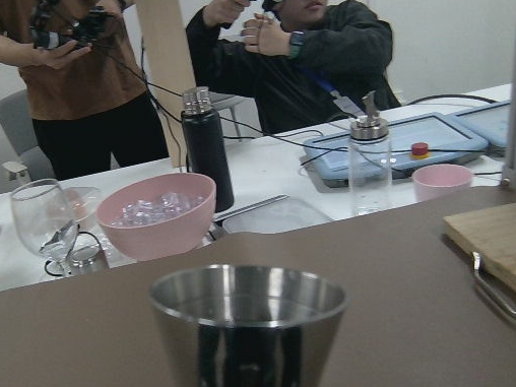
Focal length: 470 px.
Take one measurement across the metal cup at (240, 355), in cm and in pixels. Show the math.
Physical span ≈ 4.8 cm
Endpoints: (168, 355), (327, 355)
Span in pixels = 327 − 168 = 159 px
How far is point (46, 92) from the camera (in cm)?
143.7
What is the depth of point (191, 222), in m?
0.69
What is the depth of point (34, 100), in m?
1.47
